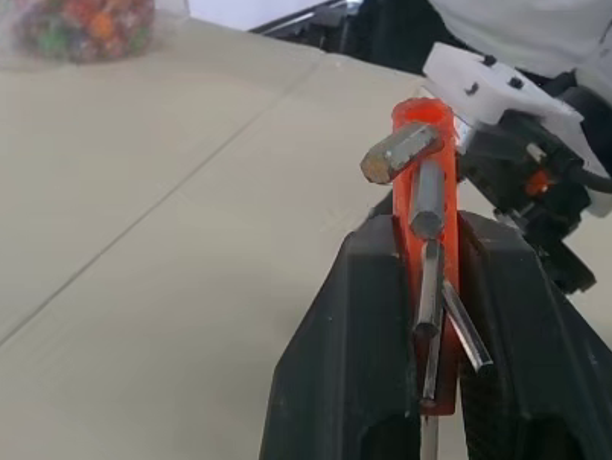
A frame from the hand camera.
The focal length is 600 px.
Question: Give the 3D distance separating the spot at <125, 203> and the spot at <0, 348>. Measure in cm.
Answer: 13.7

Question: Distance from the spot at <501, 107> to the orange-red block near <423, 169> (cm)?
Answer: 15.5

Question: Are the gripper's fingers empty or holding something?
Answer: They are closed around an orange-red tool holder with hex keys.

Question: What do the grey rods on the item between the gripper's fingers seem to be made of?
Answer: metal

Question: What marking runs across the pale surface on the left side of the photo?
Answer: A thin, straight darker line runs diagonally across it.

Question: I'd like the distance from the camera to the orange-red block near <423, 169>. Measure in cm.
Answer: 8.6

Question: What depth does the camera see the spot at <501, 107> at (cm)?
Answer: 22.4

